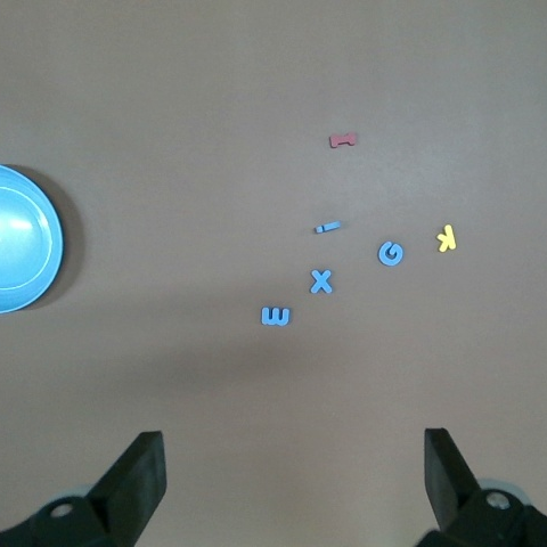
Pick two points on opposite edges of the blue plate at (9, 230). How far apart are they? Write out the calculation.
Actual size: about 18.9 cm
Edge pixels: (10, 169), (10, 311)
Apparent size = 311 - 169 = 142 px
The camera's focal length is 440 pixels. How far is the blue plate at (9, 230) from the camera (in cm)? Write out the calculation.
Depth = focal length * actual size / apparent size = 440 * 18.9 / 142 = 58.6 cm
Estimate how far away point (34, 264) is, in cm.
59.6
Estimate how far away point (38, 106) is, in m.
0.58
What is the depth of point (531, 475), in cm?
63.9
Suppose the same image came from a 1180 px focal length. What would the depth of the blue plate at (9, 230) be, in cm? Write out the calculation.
Depth = focal length * actual size / apparent size = 1180 * 18.9 / 142 = 157.1 cm
